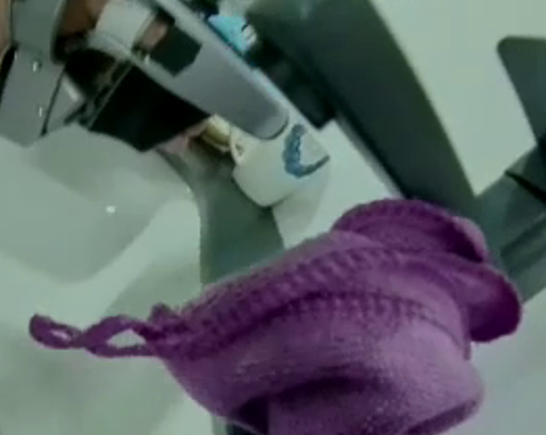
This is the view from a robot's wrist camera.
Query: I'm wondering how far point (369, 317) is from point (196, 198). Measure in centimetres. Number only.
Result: 25.3
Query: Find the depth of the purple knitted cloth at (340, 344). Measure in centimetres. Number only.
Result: 6.0
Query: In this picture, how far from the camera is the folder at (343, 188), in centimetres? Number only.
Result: not in view
